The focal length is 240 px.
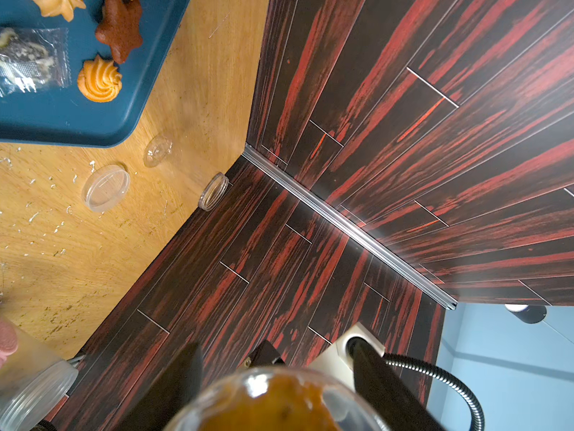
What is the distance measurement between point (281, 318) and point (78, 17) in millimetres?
730

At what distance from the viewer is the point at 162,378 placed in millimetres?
70

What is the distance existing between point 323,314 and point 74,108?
761 mm

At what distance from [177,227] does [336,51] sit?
22.23 inches

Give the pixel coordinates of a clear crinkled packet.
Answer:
(13, 59)

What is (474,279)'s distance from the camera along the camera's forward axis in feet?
2.497

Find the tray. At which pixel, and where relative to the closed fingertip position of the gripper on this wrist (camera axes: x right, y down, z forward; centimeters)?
[33, 123], offset (-21.3, -12.6, 10.1)

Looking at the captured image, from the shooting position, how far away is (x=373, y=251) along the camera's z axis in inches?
35.69

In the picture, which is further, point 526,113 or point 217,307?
point 217,307

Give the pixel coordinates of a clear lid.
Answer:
(105, 183)

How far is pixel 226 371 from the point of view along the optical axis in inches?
25.81

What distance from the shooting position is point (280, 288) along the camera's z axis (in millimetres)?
769

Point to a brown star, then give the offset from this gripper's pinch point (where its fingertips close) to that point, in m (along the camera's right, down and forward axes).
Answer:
[120, 30], offset (-0.138, -0.201, 0.107)

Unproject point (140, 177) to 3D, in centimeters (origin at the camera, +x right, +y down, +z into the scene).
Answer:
(-24.0, -5.9, 38.3)

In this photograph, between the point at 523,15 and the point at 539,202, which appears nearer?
the point at 523,15

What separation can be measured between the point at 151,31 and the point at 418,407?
344mm

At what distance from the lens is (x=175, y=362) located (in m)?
0.077

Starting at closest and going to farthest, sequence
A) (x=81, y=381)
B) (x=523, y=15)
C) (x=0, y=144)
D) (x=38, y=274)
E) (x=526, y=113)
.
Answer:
(x=0, y=144)
(x=38, y=274)
(x=523, y=15)
(x=526, y=113)
(x=81, y=381)

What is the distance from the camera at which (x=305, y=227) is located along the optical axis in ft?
2.829

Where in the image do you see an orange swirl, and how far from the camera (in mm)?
[99,80], 215 mm

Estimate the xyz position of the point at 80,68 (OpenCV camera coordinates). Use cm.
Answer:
(-18.5, -12.2, 20.6)

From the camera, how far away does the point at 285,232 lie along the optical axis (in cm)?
83.2
